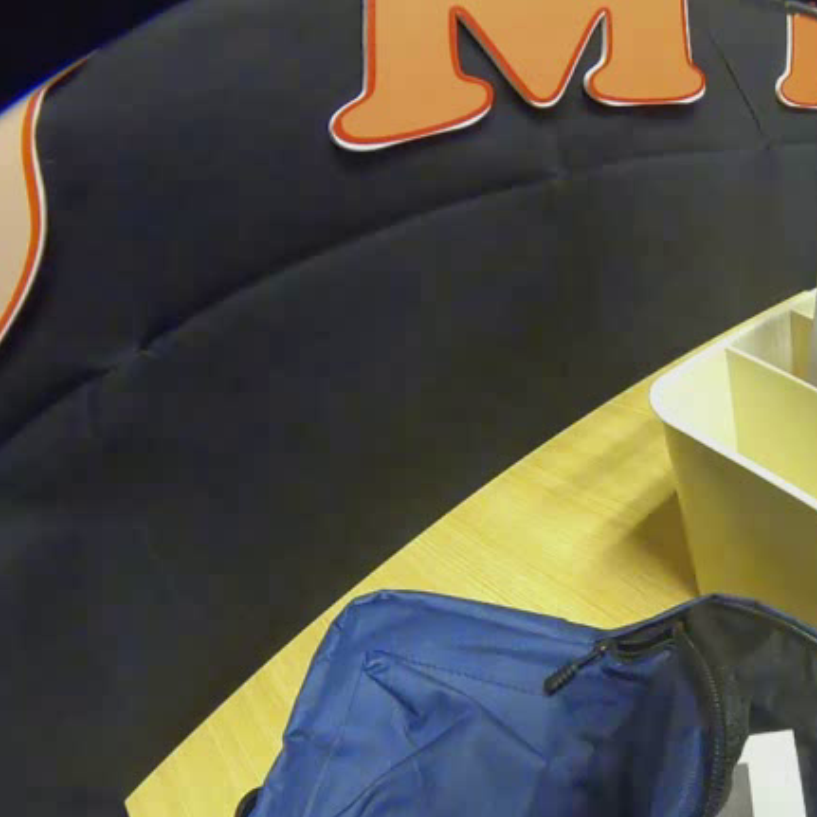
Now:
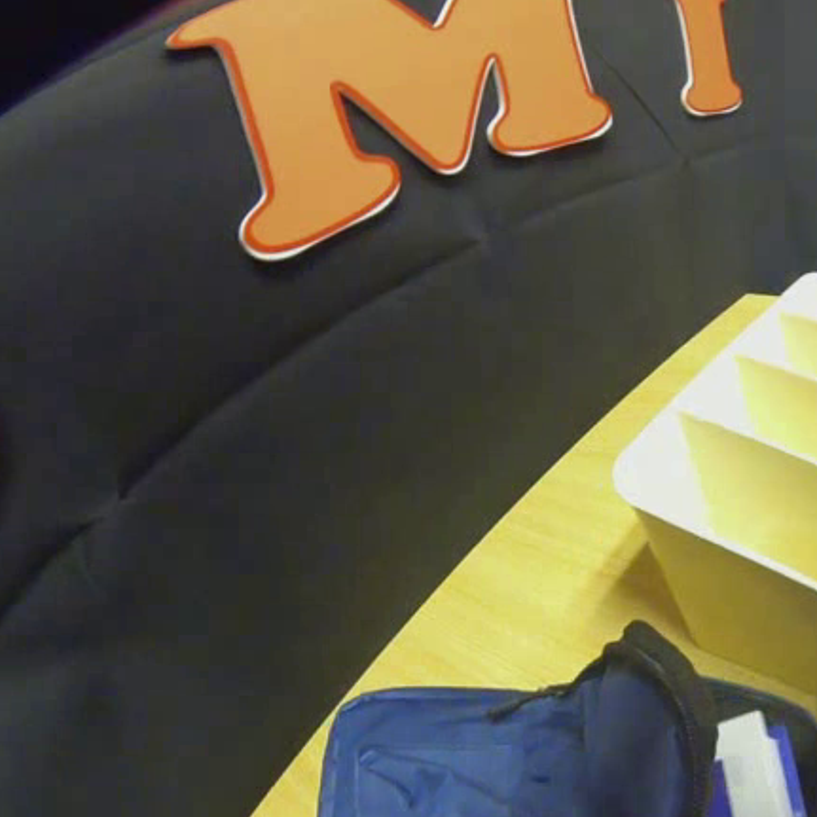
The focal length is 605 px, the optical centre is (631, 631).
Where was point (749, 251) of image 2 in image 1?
[814, 243]
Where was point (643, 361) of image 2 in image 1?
[693, 330]
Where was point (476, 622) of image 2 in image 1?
[475, 554]
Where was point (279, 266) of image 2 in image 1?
[358, 157]
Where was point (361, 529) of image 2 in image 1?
[375, 437]
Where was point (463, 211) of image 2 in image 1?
[545, 144]
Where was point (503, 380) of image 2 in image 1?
[551, 315]
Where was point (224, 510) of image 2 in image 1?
[241, 385]
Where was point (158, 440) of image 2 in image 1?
[194, 300]
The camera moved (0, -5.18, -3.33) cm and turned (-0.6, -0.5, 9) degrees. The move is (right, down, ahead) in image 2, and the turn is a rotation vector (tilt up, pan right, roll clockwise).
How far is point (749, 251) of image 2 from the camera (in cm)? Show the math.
Match in image 1: (814, 243)
Lens distortion: too large to triangulate
Depth ≈ 71.0 cm
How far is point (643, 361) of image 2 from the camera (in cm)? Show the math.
Match in image 1: (693, 330)
Lens distortion: too large to triangulate
Depth ≈ 68.7 cm
